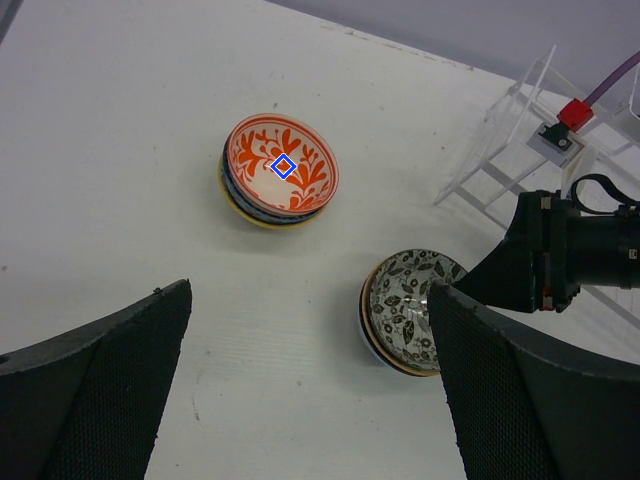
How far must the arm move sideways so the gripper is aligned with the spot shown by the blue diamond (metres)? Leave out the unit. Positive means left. 0.037
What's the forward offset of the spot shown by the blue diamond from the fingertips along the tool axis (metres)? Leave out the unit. 0.271
